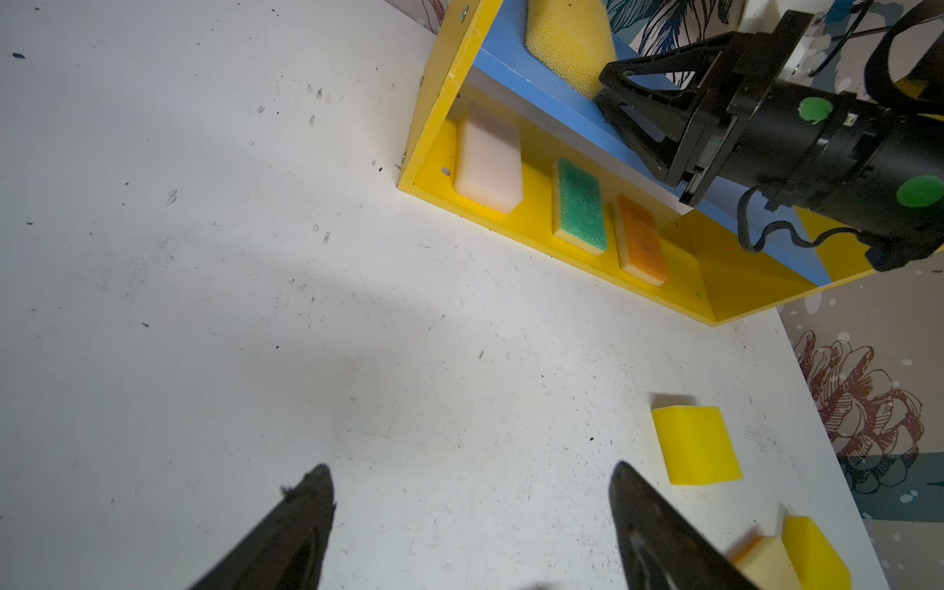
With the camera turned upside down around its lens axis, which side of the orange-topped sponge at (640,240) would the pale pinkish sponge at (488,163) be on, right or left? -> right
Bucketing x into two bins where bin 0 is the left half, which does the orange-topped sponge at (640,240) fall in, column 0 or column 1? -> column 1
